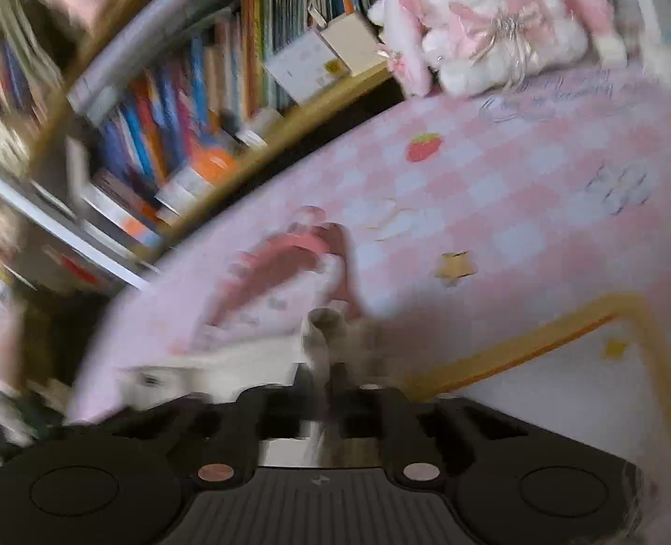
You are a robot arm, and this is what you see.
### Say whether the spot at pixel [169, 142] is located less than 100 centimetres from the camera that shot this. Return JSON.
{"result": true}

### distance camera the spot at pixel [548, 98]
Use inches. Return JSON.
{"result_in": 9.4}

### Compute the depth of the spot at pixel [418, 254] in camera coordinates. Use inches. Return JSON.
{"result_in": 9.5}

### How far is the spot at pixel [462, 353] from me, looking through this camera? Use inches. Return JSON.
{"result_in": 7.2}

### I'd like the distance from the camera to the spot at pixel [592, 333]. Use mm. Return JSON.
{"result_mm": 142}

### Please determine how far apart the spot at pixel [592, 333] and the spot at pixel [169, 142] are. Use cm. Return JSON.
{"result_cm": 57.5}

